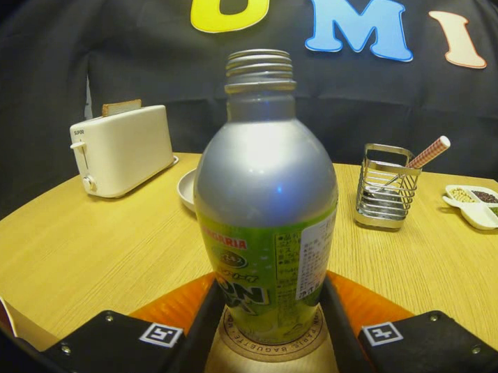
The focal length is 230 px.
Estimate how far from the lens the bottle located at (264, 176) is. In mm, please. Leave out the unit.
73
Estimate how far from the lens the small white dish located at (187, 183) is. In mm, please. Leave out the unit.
333
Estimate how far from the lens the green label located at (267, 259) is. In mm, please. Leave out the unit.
82
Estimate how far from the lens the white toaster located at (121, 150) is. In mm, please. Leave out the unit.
316
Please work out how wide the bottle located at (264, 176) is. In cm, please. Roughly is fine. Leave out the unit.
5
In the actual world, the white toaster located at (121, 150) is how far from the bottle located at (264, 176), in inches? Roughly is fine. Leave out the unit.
14
